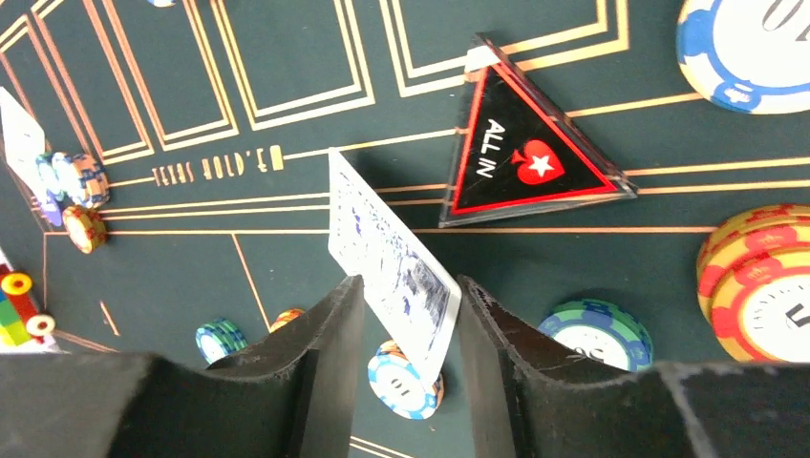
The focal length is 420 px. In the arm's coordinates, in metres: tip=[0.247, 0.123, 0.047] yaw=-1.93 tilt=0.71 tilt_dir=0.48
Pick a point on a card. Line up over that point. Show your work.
Card: at (412, 291)
Going straight down, the gripper lands at: (410, 305)
Offset right in the picture ≈ 0.000 m
Offset up in the picture ≈ 0.004 m
Picture right, in the arm's axes = (cos(yaw), sin(yaw)) = (cos(-1.93), sin(-1.93)) = (-0.352, -0.936)
Picture up, in the arm's axes = (-sin(yaw), cos(yaw)) = (0.936, -0.352)
Move = offset right · picture right + offset up · picture up = 0.000 · (-0.352, -0.936) + 0.004 · (0.936, -0.352) = (0.004, -0.001) m
Goal = tip + move = (0.247, 0.123) + (0.004, -0.001) = (0.251, 0.122) m
Distance to move = √(0.004² + (-0.001)²) = 0.004 m
Lined up before moving (within 0.02 m)? 0.004 < 0.02, so yes
